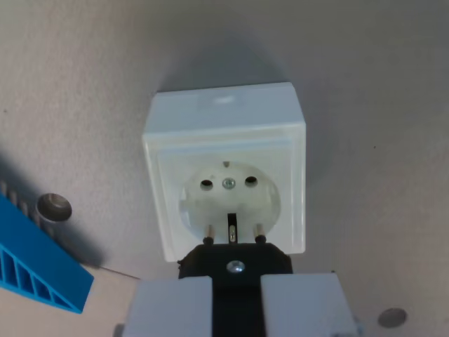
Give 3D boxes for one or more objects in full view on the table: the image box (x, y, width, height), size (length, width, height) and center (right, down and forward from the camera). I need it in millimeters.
- white power socket: [143, 83, 163, 179]; [58, 57, 49]; [2, -1, 184] mm

